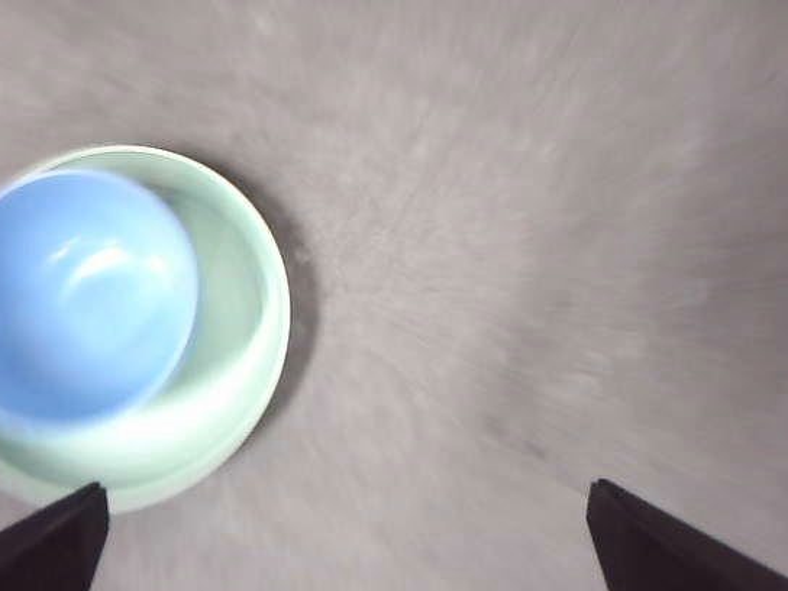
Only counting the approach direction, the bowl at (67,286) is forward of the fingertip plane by 249 millimeters.
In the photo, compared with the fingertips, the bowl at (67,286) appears higher.
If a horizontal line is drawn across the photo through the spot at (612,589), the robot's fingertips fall above it.
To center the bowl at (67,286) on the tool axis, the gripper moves 156 millimeters to the left and 29 millimeters down.
